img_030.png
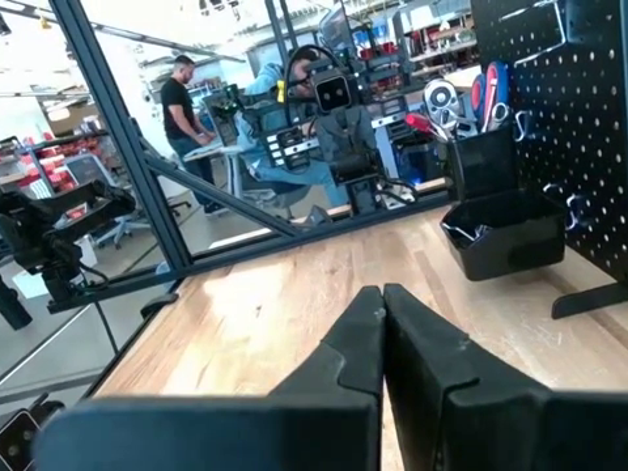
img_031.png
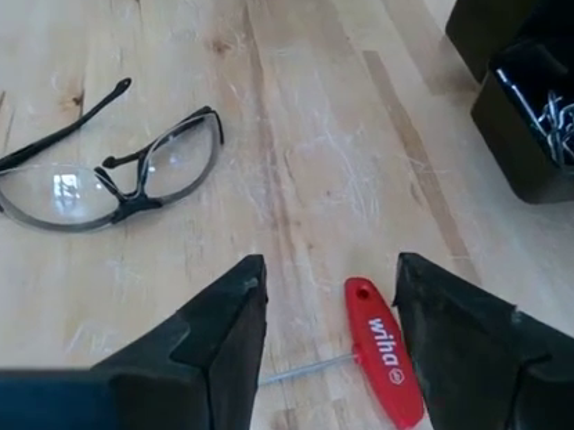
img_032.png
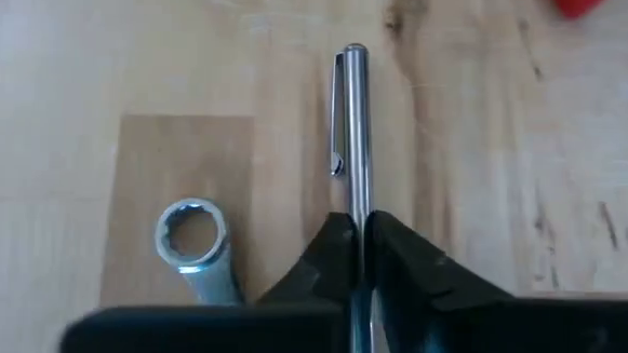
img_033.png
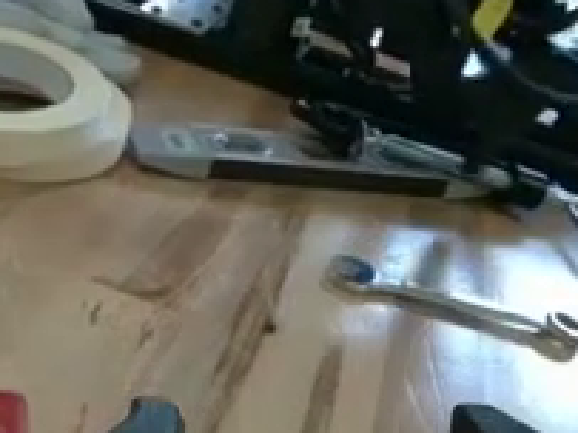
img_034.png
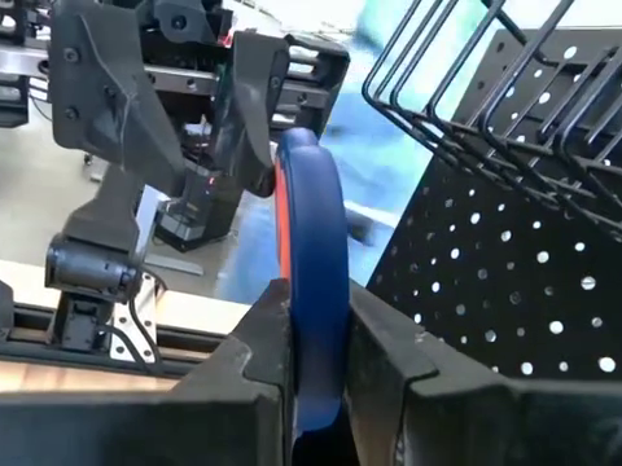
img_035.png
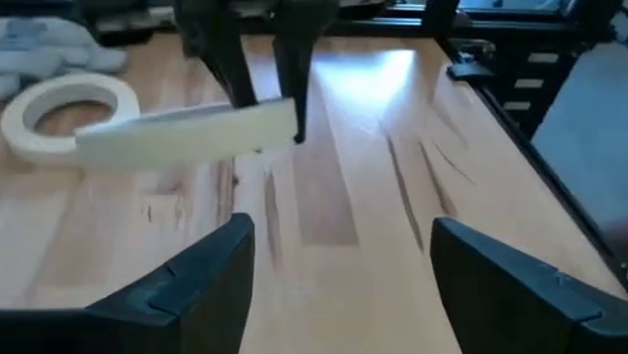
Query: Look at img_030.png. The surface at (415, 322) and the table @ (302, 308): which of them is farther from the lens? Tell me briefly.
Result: The table @ (302, 308), by depth.
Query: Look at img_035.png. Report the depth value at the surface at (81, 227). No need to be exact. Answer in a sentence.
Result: It's 303 mm away.
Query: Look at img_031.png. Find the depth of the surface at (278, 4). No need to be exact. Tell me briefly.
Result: Looks like 397 mm.
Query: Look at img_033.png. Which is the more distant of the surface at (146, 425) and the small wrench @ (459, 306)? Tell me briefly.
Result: Probably the small wrench @ (459, 306).
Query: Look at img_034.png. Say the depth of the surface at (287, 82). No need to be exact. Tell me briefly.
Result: Roughly 211 mm.
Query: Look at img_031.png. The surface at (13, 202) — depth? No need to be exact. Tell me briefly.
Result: About 258 mm.
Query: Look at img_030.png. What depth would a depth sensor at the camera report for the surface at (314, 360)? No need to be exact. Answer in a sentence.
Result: I'd say 67 mm.
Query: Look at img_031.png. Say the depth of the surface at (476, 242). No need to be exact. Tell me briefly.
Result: Around 280 mm.
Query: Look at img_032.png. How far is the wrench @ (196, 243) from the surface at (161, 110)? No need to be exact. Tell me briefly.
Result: roughly 35 mm
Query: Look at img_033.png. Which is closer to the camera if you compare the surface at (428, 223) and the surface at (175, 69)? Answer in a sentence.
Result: I'd say the surface at (428, 223).
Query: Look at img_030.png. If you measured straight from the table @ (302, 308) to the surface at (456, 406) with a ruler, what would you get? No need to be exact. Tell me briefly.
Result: Estimated: 476 mm.
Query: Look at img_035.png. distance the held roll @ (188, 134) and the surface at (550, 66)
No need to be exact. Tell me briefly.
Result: Close to 630 mm.
